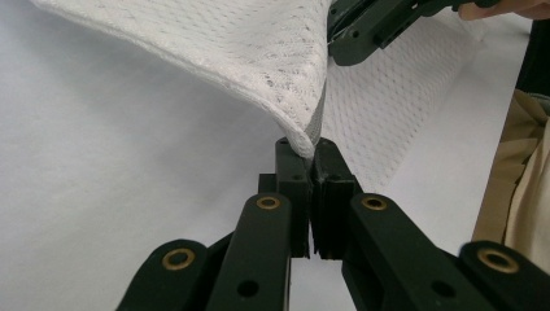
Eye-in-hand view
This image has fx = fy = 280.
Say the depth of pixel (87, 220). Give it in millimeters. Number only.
102
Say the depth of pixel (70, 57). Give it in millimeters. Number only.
116
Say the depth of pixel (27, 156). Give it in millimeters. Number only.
101
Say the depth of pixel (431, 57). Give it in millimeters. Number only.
202
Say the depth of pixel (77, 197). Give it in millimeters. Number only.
103
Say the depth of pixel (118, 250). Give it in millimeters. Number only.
103
